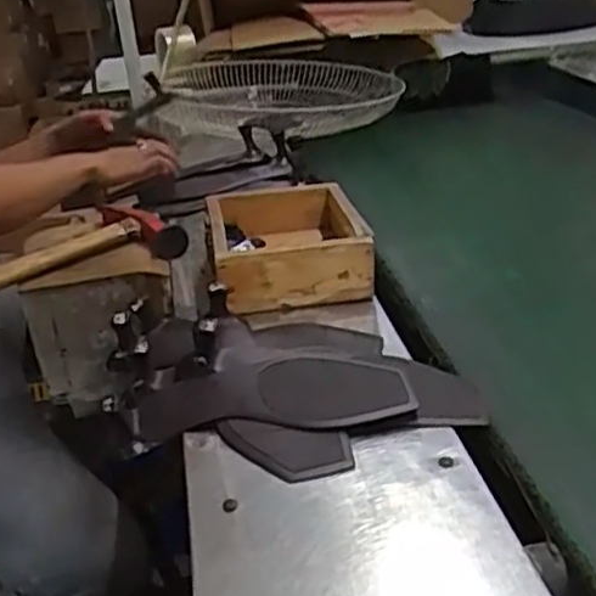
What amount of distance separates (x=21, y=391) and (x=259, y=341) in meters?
0.396

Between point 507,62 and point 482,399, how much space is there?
132.2 centimetres

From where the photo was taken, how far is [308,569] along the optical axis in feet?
1.534

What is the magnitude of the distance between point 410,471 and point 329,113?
0.865 m

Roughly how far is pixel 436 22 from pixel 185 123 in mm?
657

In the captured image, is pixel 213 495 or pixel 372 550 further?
pixel 213 495

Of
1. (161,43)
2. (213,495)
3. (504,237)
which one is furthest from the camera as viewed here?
(161,43)

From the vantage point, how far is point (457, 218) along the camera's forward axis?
1054 millimetres

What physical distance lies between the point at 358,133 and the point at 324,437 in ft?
2.804

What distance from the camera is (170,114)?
1.340m

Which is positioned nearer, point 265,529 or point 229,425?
point 265,529

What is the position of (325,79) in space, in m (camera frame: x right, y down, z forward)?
(0.054, -0.432, 1.633)

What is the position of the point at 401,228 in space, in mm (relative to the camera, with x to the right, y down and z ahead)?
(129, -86, 1009)

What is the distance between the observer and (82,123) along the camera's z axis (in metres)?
1.111

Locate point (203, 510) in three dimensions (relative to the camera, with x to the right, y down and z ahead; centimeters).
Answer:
(-6.3, 14.1, 52.5)

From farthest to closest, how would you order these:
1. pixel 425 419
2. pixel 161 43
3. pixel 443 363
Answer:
pixel 161 43 → pixel 443 363 → pixel 425 419

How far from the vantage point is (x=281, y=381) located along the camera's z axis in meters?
0.620

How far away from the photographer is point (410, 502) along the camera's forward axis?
512 millimetres

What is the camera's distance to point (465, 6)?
6.784 ft

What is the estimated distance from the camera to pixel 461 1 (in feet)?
6.724

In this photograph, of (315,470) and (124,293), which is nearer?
(315,470)

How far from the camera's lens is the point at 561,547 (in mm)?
495

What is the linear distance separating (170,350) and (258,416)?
166 mm
